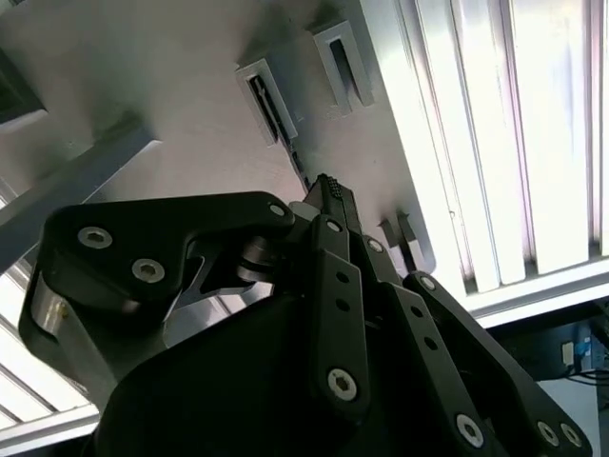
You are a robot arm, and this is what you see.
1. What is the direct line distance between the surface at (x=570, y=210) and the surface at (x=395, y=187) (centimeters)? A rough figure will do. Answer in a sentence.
The surface at (x=570, y=210) and the surface at (x=395, y=187) sit about 11cm from each other.
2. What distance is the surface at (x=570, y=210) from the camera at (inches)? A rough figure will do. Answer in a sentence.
From the viewpoint of this photo, the surface at (x=570, y=210) is 9in away.
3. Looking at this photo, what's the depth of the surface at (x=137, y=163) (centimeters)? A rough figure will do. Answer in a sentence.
Seen from the camera, the surface at (x=137, y=163) lies at a depth of 20cm.
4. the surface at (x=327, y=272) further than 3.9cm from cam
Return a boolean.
True
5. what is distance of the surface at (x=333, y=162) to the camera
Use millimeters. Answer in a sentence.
The range from the camera to the surface at (x=333, y=162) is 200mm.
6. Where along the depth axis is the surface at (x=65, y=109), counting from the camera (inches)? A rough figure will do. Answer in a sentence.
The distance from the camera to the surface at (x=65, y=109) is 7in.
